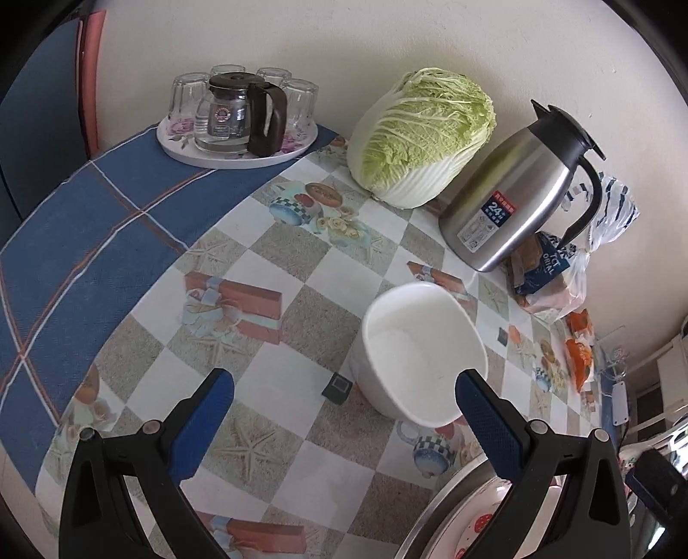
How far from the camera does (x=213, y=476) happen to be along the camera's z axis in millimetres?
140

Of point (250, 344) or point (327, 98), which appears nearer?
point (250, 344)

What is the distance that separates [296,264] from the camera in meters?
0.255

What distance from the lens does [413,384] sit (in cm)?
23.0

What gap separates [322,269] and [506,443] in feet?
0.736

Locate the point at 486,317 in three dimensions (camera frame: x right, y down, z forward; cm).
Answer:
(19.2, 3.0, 31.4)

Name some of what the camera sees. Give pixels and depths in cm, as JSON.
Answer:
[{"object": "white bowl", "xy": [424, 348], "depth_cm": 24.9}, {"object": "tray", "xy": [237, 159], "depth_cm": 28.5}, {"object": "napa cabbage", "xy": [422, 138], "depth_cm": 24.4}, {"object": "steel thermos jug", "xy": [512, 194], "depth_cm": 26.7}]

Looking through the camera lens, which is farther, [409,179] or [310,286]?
[409,179]

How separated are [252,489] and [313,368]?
112 millimetres

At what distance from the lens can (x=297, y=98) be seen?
0.321 metres

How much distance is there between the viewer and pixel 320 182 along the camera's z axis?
0.332m

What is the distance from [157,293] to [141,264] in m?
0.039

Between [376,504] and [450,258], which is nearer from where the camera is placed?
[376,504]

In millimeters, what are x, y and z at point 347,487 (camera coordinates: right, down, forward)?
(4, 150, 167)

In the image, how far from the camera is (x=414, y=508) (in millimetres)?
169

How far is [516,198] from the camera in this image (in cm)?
26.7

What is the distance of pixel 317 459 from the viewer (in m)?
0.173

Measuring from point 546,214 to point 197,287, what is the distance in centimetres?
42.9
